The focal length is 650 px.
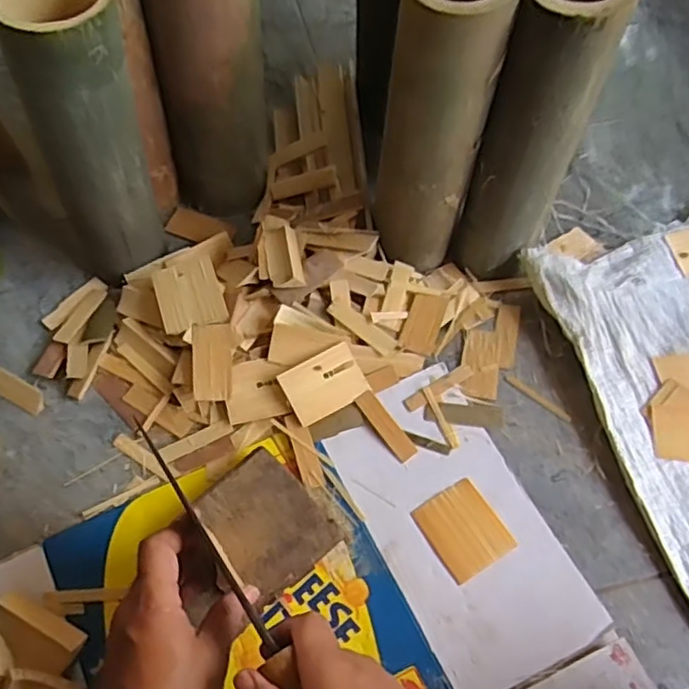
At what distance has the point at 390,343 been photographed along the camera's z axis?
617mm

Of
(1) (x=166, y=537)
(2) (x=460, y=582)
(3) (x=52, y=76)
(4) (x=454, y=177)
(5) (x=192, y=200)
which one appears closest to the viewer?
(1) (x=166, y=537)

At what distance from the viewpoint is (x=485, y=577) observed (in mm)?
521

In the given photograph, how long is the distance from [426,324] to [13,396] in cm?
39.9

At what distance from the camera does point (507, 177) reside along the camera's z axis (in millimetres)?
574

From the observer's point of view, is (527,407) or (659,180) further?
(659,180)

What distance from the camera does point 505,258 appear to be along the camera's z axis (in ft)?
2.149

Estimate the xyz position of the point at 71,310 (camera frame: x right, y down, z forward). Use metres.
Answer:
(-0.276, -0.032, 0.646)

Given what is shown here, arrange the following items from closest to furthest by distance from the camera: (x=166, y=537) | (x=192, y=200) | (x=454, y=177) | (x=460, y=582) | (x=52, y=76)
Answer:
(x=166, y=537) → (x=52, y=76) → (x=460, y=582) → (x=454, y=177) → (x=192, y=200)

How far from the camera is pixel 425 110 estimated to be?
1.695ft

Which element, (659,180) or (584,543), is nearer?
(584,543)

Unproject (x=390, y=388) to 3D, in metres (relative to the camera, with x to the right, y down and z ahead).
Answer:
(0.042, 0.044, 0.604)

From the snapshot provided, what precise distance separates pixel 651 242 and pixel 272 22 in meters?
0.557

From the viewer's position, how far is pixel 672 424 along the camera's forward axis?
0.604 m

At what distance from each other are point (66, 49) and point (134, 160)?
11.8 cm

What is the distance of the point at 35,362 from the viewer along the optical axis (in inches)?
24.41

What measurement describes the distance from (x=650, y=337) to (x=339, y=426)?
12.58 inches

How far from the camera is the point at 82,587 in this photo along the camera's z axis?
508mm

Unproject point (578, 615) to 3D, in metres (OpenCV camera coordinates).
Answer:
(0.187, 0.217, 0.503)

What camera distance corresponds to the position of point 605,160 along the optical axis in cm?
76.4

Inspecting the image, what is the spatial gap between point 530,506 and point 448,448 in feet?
0.282

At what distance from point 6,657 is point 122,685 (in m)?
0.159

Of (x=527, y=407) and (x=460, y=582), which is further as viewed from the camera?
(x=527, y=407)
